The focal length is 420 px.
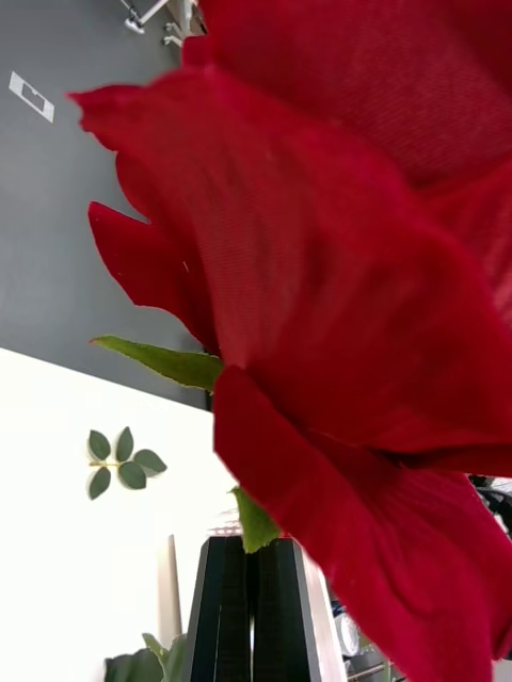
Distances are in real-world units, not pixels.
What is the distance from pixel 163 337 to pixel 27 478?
1672 mm

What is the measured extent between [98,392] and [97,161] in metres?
2.019

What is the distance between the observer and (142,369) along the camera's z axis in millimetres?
1896

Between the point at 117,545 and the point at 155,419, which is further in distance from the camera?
the point at 155,419

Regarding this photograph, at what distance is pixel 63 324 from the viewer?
161.8 cm

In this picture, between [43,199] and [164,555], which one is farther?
[43,199]

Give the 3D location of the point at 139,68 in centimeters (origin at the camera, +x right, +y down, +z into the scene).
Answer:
(-84.2, -201.0, 304.4)

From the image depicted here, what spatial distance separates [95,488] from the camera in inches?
21.53

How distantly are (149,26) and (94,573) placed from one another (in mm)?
4368

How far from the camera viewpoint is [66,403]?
1.855 ft

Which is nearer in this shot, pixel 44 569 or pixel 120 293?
pixel 44 569

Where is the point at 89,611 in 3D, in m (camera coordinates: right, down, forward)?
(-0.190, 0.312, 0.477)

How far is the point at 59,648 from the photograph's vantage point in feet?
1.426

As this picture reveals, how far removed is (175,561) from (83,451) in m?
0.218

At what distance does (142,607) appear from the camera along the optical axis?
0.536 meters

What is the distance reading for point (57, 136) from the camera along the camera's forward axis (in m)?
2.029

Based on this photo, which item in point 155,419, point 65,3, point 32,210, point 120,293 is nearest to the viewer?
point 155,419

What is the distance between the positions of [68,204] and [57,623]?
186.1 centimetres

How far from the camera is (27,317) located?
4.891ft

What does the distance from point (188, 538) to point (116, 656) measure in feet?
0.556

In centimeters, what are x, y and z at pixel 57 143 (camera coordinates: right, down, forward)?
(-95.4, -96.4, 201.1)

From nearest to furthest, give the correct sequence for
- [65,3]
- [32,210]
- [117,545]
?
[117,545], [32,210], [65,3]

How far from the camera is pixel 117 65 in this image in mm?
2771
